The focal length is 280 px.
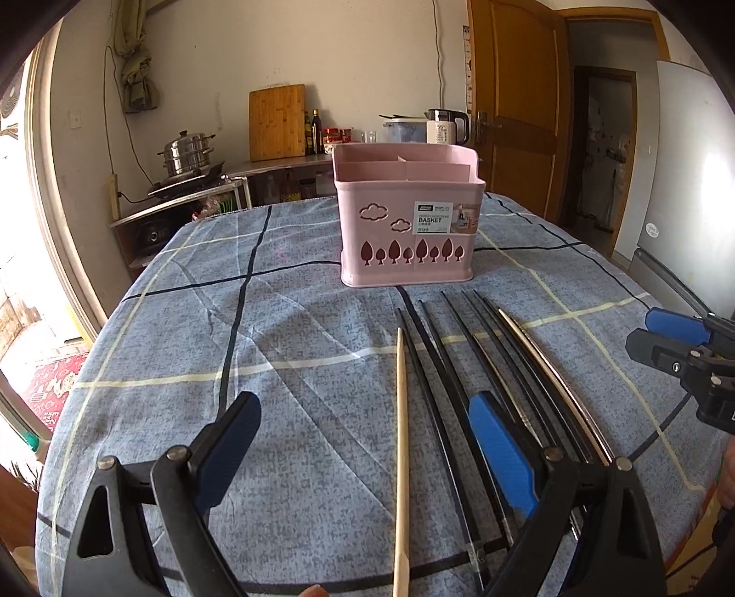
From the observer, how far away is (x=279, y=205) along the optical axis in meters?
0.542

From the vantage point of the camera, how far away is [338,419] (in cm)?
16.8

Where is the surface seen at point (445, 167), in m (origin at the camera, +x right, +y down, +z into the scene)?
(0.086, -0.156, 0.260)

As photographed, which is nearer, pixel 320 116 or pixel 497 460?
pixel 497 460

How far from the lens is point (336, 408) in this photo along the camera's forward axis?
174 mm

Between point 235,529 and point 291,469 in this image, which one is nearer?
point 235,529

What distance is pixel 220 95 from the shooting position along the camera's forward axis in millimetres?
1046

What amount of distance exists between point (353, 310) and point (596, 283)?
32.2 cm

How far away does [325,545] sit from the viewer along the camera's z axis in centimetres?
10.5

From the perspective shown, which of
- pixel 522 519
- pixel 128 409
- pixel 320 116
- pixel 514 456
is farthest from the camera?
pixel 320 116

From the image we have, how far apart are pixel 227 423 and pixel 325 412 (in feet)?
0.320

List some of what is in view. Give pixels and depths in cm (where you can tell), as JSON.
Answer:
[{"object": "blue checked cloth", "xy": [285, 322], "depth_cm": 23.9}, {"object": "fridge", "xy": [689, 184]}, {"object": "pink utensil basket", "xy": [407, 225], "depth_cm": 25.5}, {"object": "steamer pot", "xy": [189, 154], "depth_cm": 96.6}, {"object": "cutting board", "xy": [277, 122], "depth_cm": 119.1}]

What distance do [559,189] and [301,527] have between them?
2.091 m

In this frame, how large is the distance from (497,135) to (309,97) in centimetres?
103.7

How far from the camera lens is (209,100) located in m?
1.043

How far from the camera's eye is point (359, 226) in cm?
25.5

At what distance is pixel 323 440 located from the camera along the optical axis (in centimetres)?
15.6

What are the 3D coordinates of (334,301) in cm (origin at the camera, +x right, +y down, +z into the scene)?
(-2.7, -1.3, 26.1)
